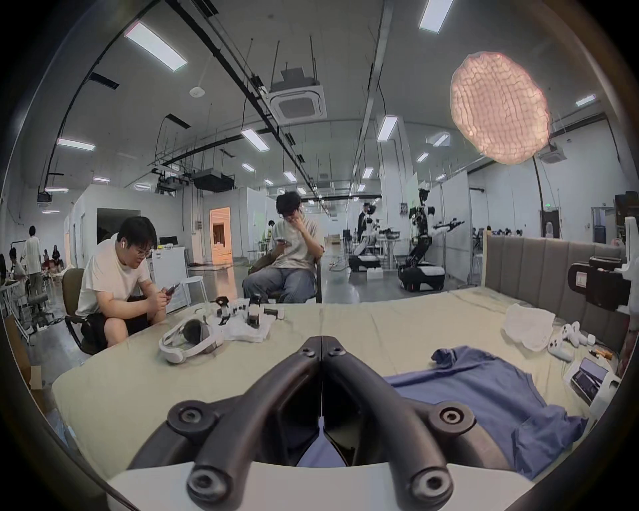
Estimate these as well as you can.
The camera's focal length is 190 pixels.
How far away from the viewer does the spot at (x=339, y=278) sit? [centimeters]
379.5 cm
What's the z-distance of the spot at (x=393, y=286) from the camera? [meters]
2.892 m
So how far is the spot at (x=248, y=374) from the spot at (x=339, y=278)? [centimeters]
339.1 cm
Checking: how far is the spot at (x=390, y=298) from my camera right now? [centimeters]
238.7 cm
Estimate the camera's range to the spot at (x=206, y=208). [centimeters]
681.3 cm
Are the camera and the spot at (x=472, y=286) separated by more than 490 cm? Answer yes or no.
no
